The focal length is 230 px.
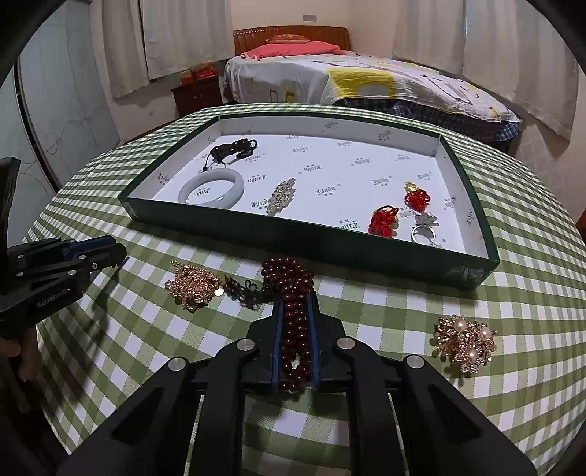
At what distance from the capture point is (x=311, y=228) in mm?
125

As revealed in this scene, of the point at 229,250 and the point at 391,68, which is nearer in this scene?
the point at 229,250

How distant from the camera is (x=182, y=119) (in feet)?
1.620

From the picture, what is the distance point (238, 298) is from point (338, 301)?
63 mm

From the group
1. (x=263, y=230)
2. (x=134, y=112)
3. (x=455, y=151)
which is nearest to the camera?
(x=263, y=230)

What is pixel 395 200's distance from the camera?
18.7 centimetres

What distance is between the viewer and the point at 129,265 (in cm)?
15.9

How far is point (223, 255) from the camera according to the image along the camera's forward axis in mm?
161

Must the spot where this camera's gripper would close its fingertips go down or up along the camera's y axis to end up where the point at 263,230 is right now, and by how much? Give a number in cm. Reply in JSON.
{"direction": "up", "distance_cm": 4.6}

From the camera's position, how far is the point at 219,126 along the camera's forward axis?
30.6cm

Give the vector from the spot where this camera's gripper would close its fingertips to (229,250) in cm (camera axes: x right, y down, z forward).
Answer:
(-5.0, -3.2, 3.4)

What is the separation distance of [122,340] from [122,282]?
55 mm

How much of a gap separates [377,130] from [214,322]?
279 mm

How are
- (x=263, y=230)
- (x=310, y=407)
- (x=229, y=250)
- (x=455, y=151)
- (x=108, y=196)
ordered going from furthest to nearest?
(x=455, y=151), (x=108, y=196), (x=229, y=250), (x=263, y=230), (x=310, y=407)

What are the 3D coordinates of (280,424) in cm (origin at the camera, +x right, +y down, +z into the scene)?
(-0.8, 9.2, 8.7)

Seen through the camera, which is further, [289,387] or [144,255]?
[144,255]

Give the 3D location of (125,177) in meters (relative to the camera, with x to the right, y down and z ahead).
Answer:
(-0.280, -0.112, 0.278)

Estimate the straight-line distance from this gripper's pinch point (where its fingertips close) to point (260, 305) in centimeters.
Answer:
2.3

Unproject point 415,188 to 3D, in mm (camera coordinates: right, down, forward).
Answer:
(115, -54, 189)

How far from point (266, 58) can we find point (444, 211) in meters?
1.956

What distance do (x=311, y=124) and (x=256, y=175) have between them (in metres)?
0.119

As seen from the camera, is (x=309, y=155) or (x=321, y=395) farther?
(x=309, y=155)

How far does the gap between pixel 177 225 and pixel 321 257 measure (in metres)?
0.124

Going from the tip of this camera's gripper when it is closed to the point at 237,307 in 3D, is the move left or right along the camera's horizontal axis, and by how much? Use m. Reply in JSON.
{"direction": "left", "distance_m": 0.038}

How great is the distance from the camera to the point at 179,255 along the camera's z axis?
163 millimetres

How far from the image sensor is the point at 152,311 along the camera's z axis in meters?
0.132

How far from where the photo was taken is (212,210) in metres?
0.139
